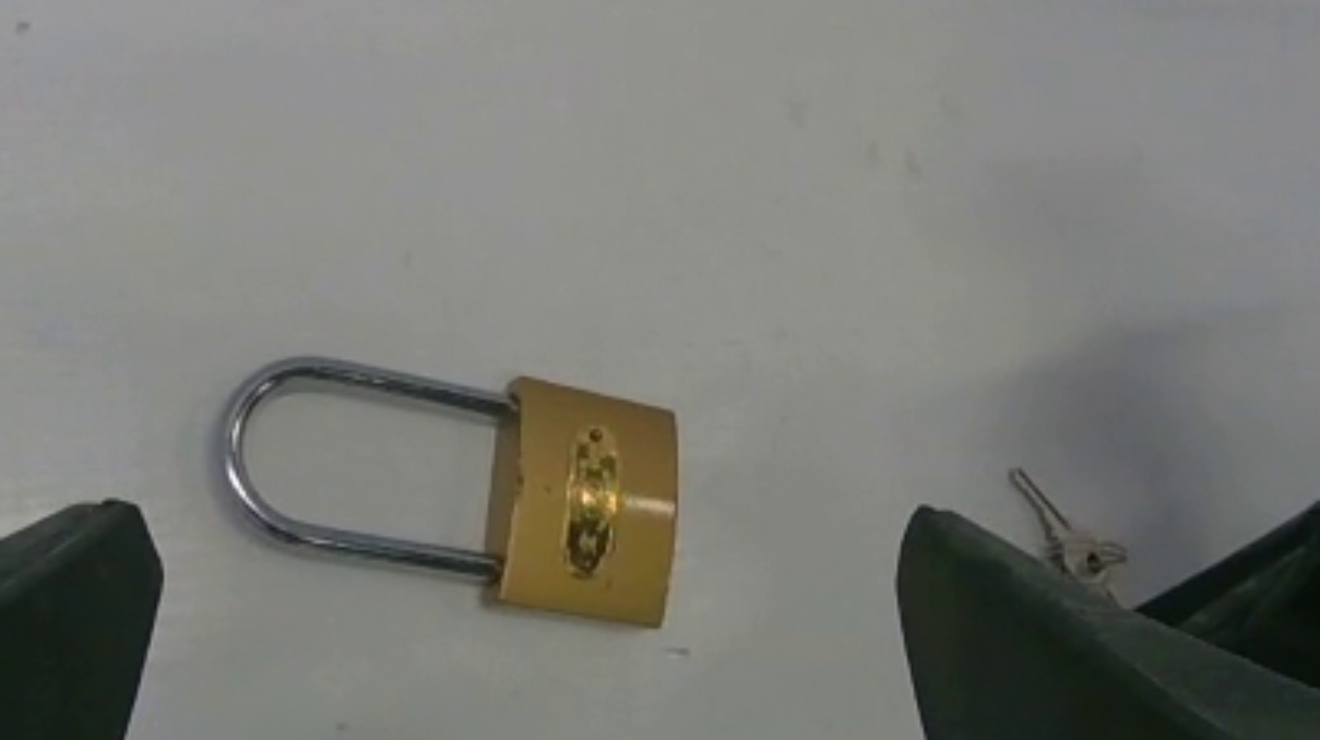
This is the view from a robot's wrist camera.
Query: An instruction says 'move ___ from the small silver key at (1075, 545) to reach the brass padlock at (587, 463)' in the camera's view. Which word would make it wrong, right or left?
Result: Right
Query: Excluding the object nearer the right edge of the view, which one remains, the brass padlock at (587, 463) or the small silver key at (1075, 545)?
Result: The brass padlock
